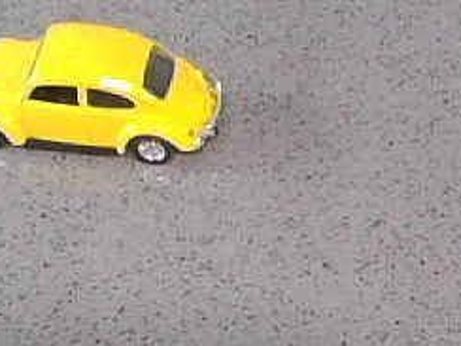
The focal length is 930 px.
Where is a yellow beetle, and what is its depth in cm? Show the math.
Pixel: (95, 86)
Endpoints: (78, 144), (90, 22)
Apparent size = √((90 − 78)² + (144 − 22)²) = 123 px
Actual size ≈ 4.8 cm
Distance = focal length × actual size ÷ apparent size = 930 × 4.8 ÷ 123 = 36.3 cm
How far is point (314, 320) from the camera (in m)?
0.337
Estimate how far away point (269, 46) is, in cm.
42.2
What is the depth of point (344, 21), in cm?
43.1
